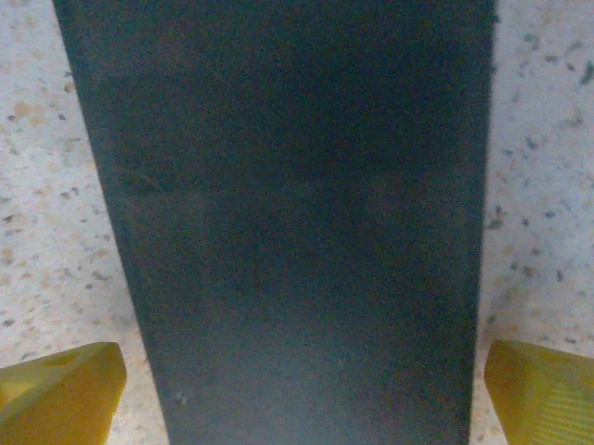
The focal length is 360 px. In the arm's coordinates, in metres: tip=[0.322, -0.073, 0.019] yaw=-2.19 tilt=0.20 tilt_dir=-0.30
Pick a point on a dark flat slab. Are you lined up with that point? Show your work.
Dark flat slab: at (297, 204)
Going straight down, the gripper lands at: (305, 347)
Error right in the picture ≈ -0.002 m
Error up in the picture ≈ 0.040 m
Picture right, in the arm's axes = (cos(yaw), sin(yaw)) = (cos(-2.19), sin(-2.19)) = (-0.580, -0.814)
Picture up, in the arm's axes = (-sin(yaw), cos(yaw)) = (0.814, -0.580)
Move = error right × picture right + error up × picture up = -0.002 × (-0.580, -0.814) + 0.040 × (0.814, -0.580) = (0.034, -0.022) m
New position = tip + move = (0.322, -0.073) + (0.034, -0.022) = (0.356, -0.095) m
Length of the move = √(0.034² + (-0.022)²) = 0.040 m
Lined up (within 0.02 m)? 0.040 ≥ 0.02, so no
